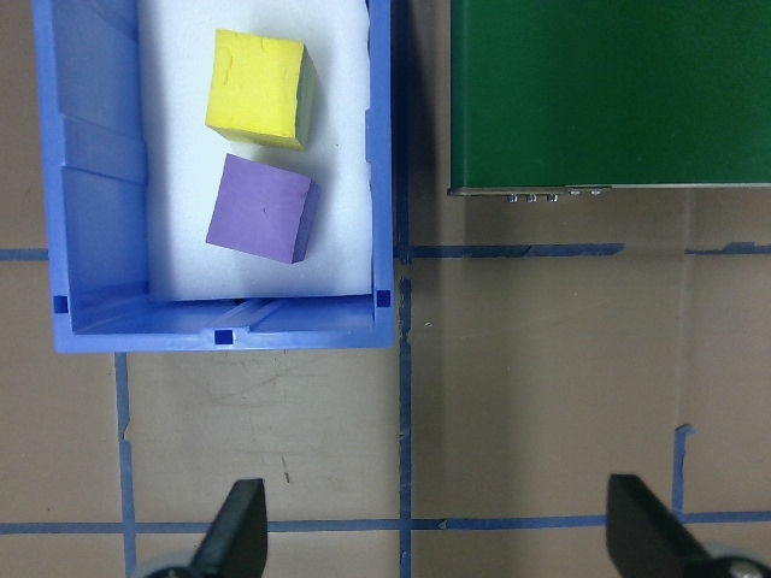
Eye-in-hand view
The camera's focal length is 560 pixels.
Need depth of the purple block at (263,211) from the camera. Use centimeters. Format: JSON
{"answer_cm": 37.0}
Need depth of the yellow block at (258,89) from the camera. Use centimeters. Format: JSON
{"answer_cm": 36.2}
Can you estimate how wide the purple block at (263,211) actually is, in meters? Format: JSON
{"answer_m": 0.061}
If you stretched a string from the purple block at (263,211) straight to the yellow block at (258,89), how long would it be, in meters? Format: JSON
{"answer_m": 0.078}
